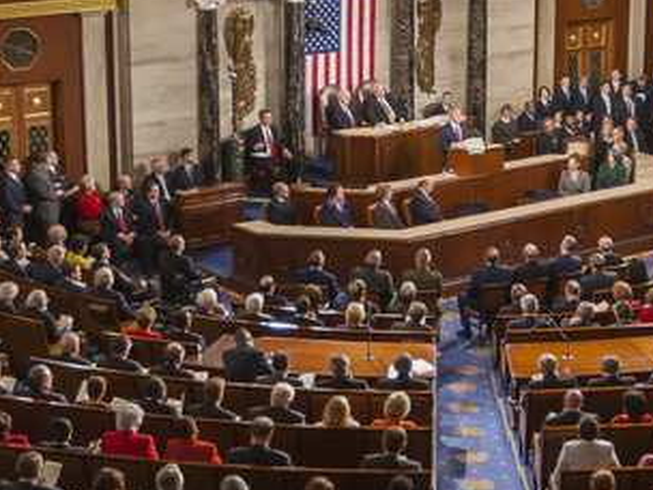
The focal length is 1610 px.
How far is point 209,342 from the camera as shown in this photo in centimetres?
1429

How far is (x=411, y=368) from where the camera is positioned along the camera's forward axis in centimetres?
1230

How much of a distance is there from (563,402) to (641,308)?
11.7ft

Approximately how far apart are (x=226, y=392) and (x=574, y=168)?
29.4ft

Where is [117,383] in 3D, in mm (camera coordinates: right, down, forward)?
(-1526, 1021, 12140)

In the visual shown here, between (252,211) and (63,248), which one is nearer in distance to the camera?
(63,248)

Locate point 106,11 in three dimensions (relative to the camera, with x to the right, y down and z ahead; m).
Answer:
(-2.68, -2.87, 20.21)

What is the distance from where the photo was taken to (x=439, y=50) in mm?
23230

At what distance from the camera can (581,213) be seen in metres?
19.1

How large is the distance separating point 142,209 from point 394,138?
3181 mm

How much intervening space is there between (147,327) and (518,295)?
3.46 meters

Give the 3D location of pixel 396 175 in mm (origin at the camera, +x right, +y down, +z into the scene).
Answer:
(881, -875, 20174)

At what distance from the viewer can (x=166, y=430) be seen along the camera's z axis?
10.8 metres

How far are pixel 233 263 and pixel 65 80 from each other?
3.40m

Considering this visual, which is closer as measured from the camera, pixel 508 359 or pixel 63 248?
pixel 508 359

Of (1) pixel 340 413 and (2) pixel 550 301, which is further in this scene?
(2) pixel 550 301

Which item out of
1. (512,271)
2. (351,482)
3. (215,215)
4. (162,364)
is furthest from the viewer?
(215,215)

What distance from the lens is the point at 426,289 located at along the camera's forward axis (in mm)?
16750

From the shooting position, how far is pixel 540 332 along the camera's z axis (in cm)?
1364

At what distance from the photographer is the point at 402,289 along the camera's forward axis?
15.5 m

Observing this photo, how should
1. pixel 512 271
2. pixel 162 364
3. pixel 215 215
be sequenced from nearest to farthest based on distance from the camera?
pixel 162 364 → pixel 512 271 → pixel 215 215

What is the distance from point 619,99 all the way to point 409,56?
3.45 metres

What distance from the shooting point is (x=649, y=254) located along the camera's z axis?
19.4 metres
